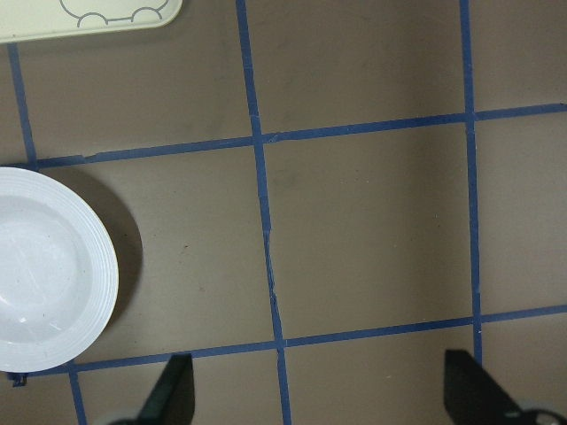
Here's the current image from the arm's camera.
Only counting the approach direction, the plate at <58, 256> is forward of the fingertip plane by 0.30 meters.
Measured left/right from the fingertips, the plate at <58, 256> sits 0.27 meters to the left.
